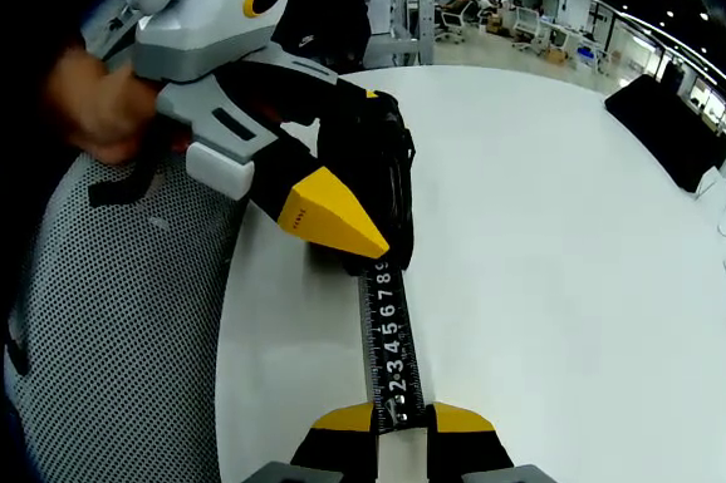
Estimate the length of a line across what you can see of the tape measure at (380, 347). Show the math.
True size ≈ 2.3 cm
Edge pixels: (364, 350), (412, 342)
Size in the image = sqrt((412 - 364)^2 + (350 - 342)^2) = 49 px
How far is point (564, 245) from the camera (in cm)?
17.0
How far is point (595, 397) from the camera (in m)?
0.118
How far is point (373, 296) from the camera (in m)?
0.130
